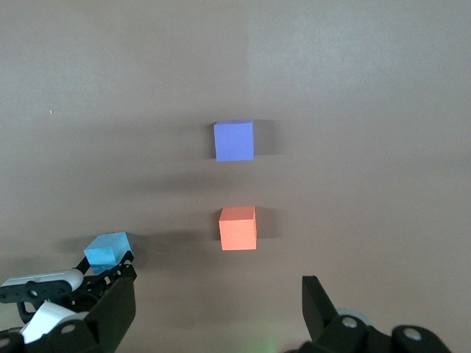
For the orange block at pixel [237, 229], the width is 66 millimeters.
Of the purple block at pixel [233, 140] and the blue block at pixel [107, 251], the more distant from the viewpoint is the blue block.
